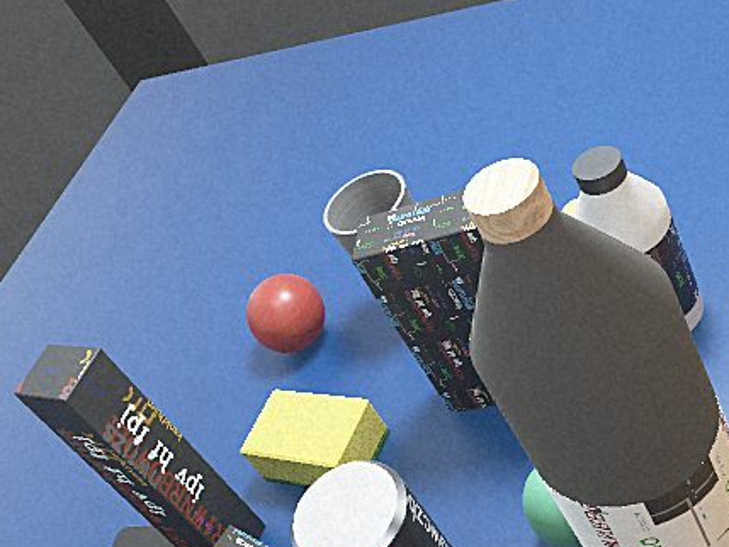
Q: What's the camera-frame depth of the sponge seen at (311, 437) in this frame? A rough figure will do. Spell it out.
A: Seventy-five centimetres.
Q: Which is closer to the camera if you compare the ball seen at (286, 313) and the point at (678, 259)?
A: The point at (678, 259).
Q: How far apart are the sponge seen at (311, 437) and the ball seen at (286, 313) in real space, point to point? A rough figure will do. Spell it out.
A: Thirteen centimetres.
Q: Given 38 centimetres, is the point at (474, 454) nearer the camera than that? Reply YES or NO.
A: NO.
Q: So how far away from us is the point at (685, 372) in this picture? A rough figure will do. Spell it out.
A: Forty-five centimetres.
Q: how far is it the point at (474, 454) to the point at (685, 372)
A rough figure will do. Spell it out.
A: Thirty centimetres.
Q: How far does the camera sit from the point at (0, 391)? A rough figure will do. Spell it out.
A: One hundred six centimetres.
